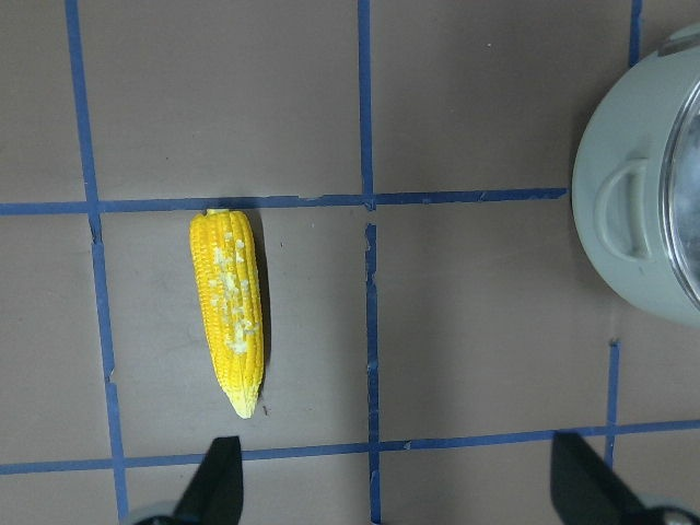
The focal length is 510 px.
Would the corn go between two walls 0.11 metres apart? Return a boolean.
True
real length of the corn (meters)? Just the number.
0.184
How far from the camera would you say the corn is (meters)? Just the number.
0.402
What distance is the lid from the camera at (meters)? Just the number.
0.337
